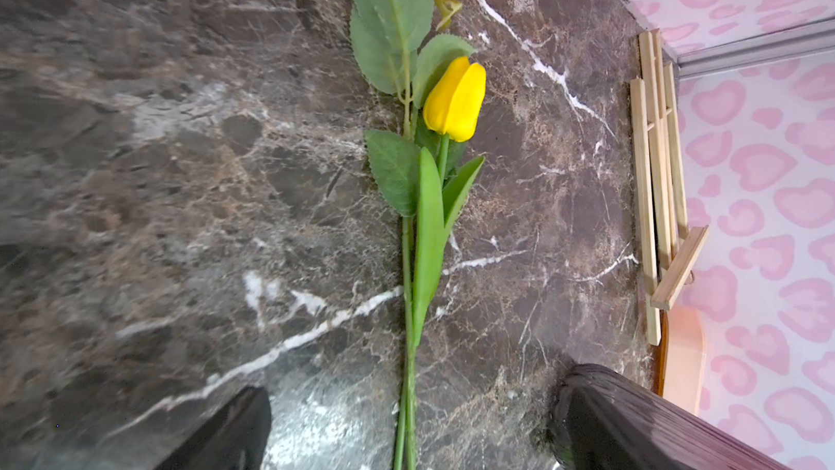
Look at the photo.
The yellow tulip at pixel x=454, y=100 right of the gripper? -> Yes.
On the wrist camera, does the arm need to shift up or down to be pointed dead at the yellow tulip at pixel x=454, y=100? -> Up.
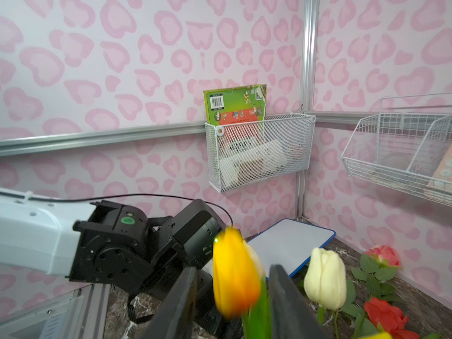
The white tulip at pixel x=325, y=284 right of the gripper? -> Yes.
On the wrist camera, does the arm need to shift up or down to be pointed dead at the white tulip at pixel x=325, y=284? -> Down.
